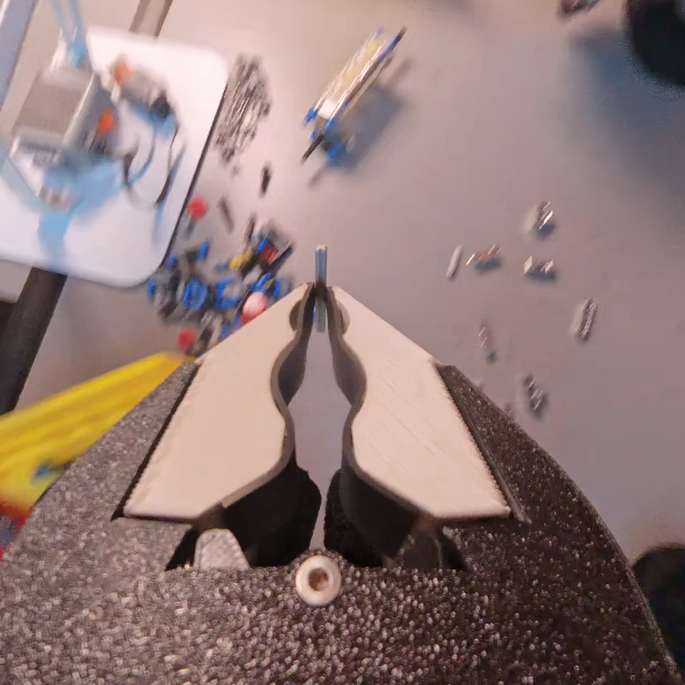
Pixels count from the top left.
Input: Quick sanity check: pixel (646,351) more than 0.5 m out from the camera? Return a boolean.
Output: False
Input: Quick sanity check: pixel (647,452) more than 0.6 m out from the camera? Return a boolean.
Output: False
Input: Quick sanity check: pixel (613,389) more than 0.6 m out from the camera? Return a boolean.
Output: False
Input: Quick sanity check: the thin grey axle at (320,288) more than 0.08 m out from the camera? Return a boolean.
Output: True
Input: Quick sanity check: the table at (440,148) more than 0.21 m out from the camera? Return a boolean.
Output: True
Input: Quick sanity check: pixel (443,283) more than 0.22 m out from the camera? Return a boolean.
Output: True
